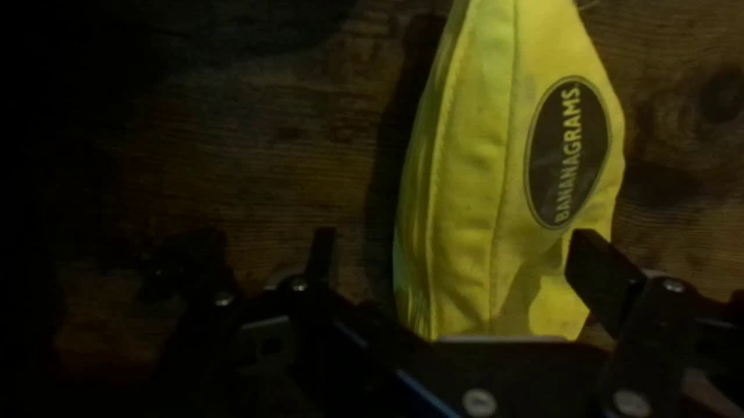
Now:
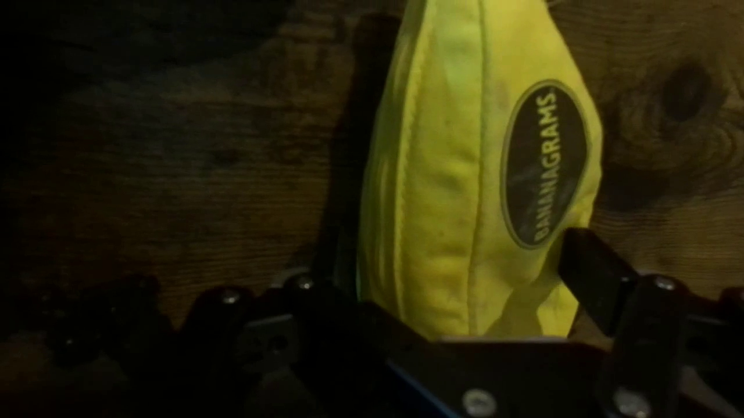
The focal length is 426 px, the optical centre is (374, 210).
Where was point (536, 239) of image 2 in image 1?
[556, 220]
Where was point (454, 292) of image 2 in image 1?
[477, 262]
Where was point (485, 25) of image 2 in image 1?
[518, 26]
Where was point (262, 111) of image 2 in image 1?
[321, 95]
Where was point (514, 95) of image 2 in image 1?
[541, 88]
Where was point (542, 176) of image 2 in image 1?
[563, 162]
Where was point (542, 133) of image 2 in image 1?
[565, 123]
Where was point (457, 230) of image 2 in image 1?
[483, 206]
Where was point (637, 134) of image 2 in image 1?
[671, 134]
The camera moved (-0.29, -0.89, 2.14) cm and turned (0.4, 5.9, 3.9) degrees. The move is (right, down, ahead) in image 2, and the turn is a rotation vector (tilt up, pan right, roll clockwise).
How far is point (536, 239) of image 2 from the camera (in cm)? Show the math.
In image 1: (556, 220)
Lens distortion: small
Corrected for the turn = (556, 220) rotated by (-0.4, -5.9, -3.9) degrees = (507, 212)
Shift in x = 507 - 536 = -29 px
Pixels from centre = 507 - 374 = 133 px
Depth = (focal length × move right - pixels from centre × move ahead) / shift = (426 × (-0.29) - 133 × 2.14) / (-29) = (-123.54 - 284.62) / (-29) = -408.16 / (-29) = 14.1 cm
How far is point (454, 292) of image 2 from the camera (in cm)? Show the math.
In image 1: (477, 262)
Lens distortion: small
Corrected for the turn = (477, 262) rotated by (-0.4, -5.9, -3.9) degrees = (435, 258)
Shift in y = 258 - 292 = -34 px
Pixels from centre = 258 - 210 = 48 px
Depth = (focal length × move down - pixels from centre × move ahead) / shift = (426 × (-0.89) - 48 × 2.14) / (-34) = (-379.14 - 102.72) / (-34) = -481.86 / (-34) = 14.2 cm
